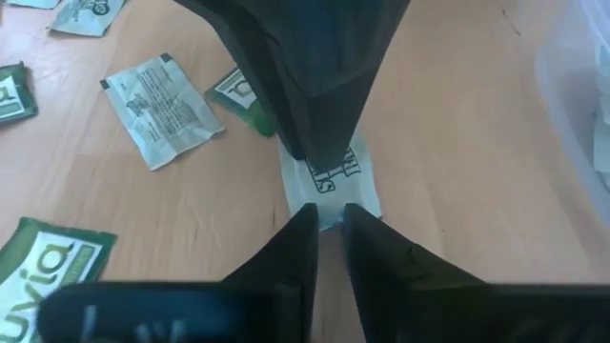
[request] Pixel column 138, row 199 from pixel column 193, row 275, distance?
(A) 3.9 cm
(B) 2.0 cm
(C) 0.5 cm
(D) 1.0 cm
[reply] (A)
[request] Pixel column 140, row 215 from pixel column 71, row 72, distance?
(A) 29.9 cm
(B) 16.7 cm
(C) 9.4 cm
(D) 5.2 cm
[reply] (C)
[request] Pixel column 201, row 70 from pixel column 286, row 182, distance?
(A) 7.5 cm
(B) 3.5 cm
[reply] (A)
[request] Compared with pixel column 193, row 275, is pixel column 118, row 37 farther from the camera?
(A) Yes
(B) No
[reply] (A)
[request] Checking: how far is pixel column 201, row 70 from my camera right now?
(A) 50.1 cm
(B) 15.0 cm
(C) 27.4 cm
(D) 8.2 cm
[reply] (B)
